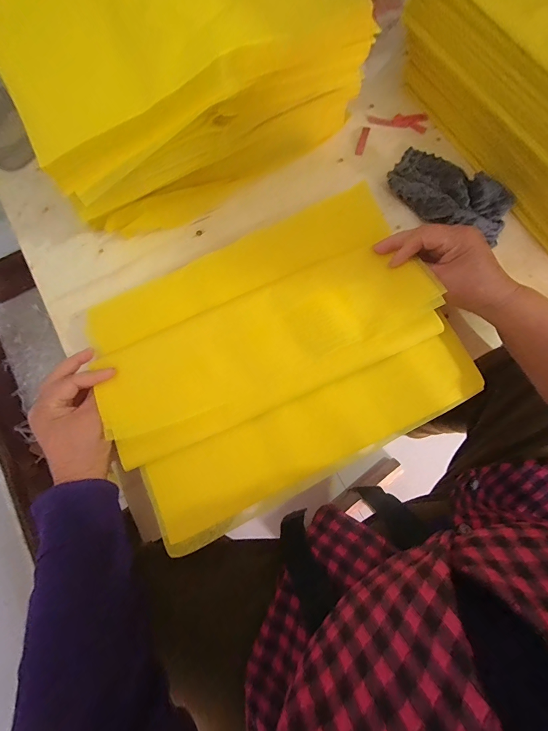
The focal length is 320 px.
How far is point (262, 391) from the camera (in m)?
0.316
